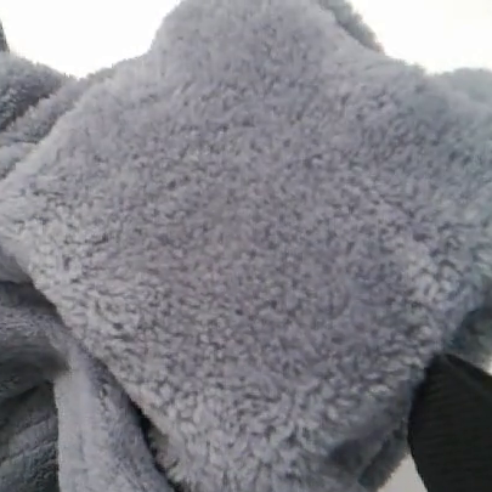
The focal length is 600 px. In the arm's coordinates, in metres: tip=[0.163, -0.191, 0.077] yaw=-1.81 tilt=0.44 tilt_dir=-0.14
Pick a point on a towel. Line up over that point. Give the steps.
Towel: at (244, 281)
Where the gripper would land: (177, 423)
Gap right in the picture ≈ 0.013 m
Gap up in the picture ≈ 0.028 m
Picture right, in the arm's axes = (cos(yaw), sin(yaw)) = (cos(-1.81), sin(-1.81)) = (-0.237, -0.972)
Picture up, in the arm's axes = (-sin(yaw), cos(yaw)) = (0.972, -0.237)
Move = gap right × picture right + gap up × picture up = 0.013 × (-0.237, -0.972) + 0.028 × (0.972, -0.237) = (0.024, -0.019) m
New position = tip + move = (0.163, -0.191) + (0.024, -0.019) = (0.187, -0.210) m
Distance to move = √(0.024² + (-0.019)²) = 0.031 m
Lined up already (within 0.02 m)? 0.031 ≥ 0.02, so no
